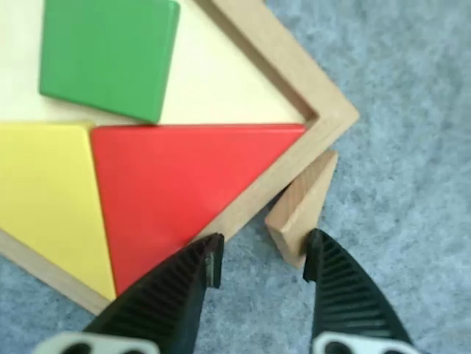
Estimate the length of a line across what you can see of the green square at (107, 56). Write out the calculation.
Physical size ~ 3.6 cm
Edge pixels: (41, 50), (170, 62)
Size in the image = sqrt((170 - 41)**2 + (62 - 50)**2) = 130 px
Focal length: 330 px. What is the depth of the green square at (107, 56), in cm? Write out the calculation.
Distance = focal length * physical size / size in the image = 330 * 3.6 / 130 = 9.1 cm
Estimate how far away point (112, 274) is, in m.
0.120
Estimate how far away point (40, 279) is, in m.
0.131
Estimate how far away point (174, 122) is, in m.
0.109
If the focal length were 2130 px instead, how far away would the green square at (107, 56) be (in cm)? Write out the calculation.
Distance = focal length * physical size / size in the image = 2130 * 3.6 / 130 = 59.0 cm
